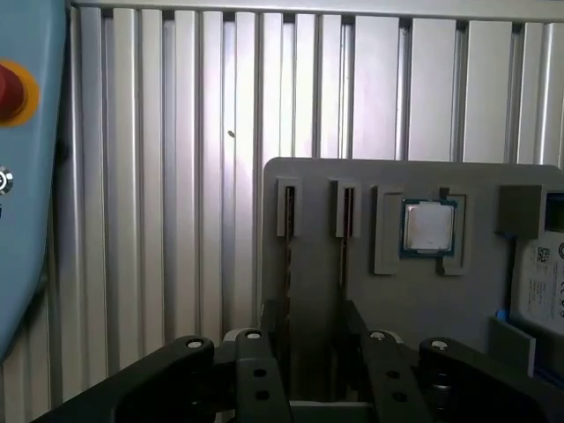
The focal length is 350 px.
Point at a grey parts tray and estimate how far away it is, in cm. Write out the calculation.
Position in the image: (419, 299)
Edge pixels: (262, 265), (508, 271)
Size in the image = √((508 - 262)² + (271 - 265)²) = 246 px
Real size ≈ 17.1 cm
Depth = focal length · real size / size in the image = 350 · 17.1 / 246 = 24.3 cm
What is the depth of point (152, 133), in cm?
23.2
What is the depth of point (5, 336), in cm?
20.9
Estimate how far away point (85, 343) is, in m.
0.239
